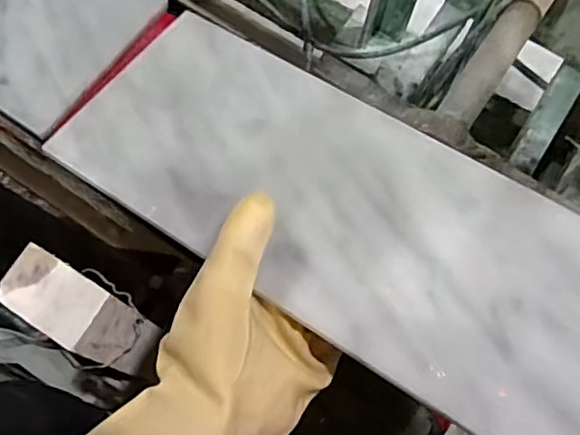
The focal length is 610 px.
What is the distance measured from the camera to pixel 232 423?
1.027ft

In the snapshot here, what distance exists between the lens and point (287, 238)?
365 millimetres

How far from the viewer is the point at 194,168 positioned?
1.292 feet

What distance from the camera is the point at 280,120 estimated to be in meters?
0.412

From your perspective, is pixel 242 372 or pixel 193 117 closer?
pixel 242 372

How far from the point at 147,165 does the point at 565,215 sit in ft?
0.849

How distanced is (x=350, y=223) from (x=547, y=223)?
115 mm

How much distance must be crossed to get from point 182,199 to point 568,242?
0.230 meters

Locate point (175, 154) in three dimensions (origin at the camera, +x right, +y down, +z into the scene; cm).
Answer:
(-7.6, -4.0, 40.0)

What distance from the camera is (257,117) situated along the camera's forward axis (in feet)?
1.357

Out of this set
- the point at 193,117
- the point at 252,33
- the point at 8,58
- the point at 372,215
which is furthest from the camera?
the point at 252,33

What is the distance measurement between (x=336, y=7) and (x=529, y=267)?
0.983m

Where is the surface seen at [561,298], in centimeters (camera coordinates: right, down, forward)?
(15.1, 4.6, 34.4)

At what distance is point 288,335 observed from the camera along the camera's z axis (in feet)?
1.164

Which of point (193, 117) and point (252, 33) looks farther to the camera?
point (252, 33)

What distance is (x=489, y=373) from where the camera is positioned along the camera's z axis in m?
0.325

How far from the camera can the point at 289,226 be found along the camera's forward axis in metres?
0.369

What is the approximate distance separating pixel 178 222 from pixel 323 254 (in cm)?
9.1

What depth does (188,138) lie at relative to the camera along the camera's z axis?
1.335 feet

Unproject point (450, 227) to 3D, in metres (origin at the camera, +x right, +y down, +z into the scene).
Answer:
(0.095, 0.007, 0.369)

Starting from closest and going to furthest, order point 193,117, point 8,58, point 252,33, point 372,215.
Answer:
point 372,215, point 193,117, point 8,58, point 252,33

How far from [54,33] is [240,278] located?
0.901 ft

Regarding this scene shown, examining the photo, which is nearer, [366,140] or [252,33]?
[366,140]
